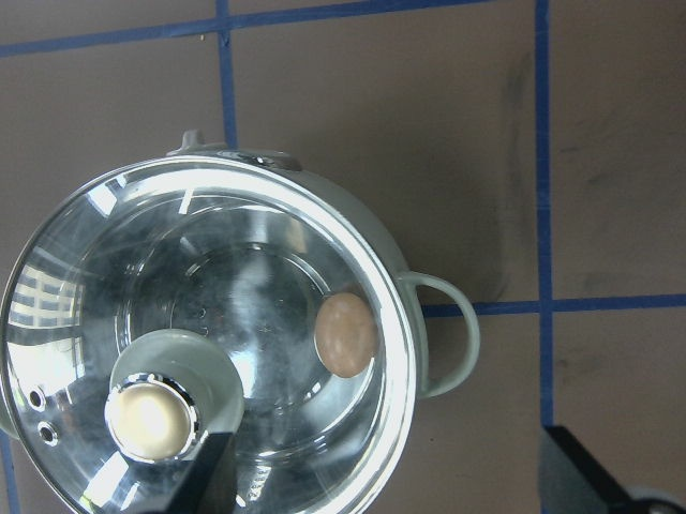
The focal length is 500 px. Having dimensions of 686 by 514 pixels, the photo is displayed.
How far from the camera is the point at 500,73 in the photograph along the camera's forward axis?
1.201ft

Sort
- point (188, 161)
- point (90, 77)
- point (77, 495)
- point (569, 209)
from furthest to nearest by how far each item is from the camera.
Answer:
1. point (90, 77)
2. point (569, 209)
3. point (77, 495)
4. point (188, 161)

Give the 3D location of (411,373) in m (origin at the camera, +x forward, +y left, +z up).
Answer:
(0.270, -0.033, -0.065)

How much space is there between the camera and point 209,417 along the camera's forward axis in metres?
0.224

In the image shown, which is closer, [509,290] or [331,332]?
[331,332]

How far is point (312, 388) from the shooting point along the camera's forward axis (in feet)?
1.126

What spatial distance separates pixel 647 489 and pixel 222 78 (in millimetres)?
467

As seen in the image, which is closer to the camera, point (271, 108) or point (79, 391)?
point (79, 391)

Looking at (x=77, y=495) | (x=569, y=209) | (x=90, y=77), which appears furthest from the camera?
(x=90, y=77)

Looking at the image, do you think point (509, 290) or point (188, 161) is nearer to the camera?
point (188, 161)

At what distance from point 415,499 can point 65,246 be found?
1.074 ft

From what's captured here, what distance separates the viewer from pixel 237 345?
0.352 metres

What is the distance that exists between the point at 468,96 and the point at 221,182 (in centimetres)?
20.4

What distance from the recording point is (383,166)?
0.383 meters

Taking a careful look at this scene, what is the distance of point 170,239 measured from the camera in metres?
0.316

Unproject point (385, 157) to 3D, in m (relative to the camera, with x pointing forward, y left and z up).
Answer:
(0.382, -0.028, 0.074)

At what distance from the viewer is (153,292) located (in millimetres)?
332

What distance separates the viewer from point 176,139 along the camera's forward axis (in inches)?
15.65

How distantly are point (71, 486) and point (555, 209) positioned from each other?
1.211ft

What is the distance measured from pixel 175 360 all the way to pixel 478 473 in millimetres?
286

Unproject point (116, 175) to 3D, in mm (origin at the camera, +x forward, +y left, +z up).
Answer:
(267, 126, 43)

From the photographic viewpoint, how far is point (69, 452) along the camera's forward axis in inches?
11.38

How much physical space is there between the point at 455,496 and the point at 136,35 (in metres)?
0.452
